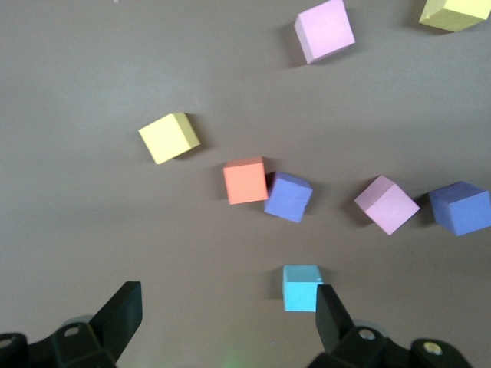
> Which way, left or right, would the light blue block at 302,279 travel in the picture if someone kicked it straight away from the pink block at 384,202?
left
> As a shutter curtain closes across the frame starting from the left, which is hidden last, the pink block at 384,202 or the orange block at 244,175?
the pink block
> If I tell the robot to shift its gripper leftward in the camera frame, will that help it reach the light blue matte foam cube at 290,192?
no
